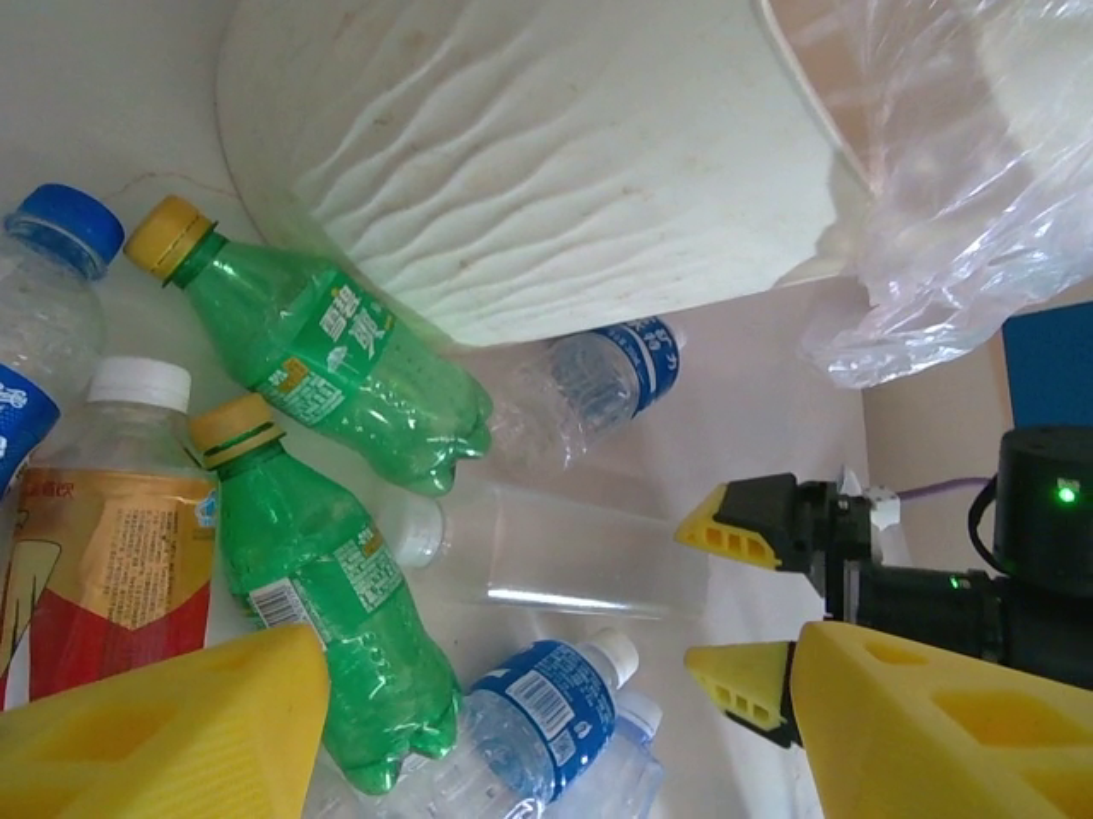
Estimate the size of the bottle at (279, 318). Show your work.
True size ≈ 16.2 cm
Opposite edges: (139, 228), (485, 451)
Apparent size = √((485 - 139)² + (451 - 228)²) = 412 px
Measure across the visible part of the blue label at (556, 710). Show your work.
True size ≈ 5.9 cm
Opposite edges: (516, 655), (592, 760)
Apparent size = √((592 - 516)² + (760 - 655)²) = 130 px
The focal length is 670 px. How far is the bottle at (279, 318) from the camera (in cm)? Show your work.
Distance from the camera = focal length · true size / apparent size = 670 · 16.2 / 412 = 26.3 cm
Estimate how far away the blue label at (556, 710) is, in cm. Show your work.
Distance from the camera = focal length · true size / apparent size = 670 · 5.9 / 130 = 30.4 cm
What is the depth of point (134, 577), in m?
0.20
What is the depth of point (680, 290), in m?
0.23
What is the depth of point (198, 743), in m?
0.06
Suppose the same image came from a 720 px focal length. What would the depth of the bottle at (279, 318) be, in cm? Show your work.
Distance from the camera = focal length · true size / apparent size = 720 · 16.2 / 412 = 28.3 cm
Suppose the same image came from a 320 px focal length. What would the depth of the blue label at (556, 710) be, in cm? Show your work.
Distance from the camera = focal length · true size / apparent size = 320 · 5.9 / 130 = 14.5 cm
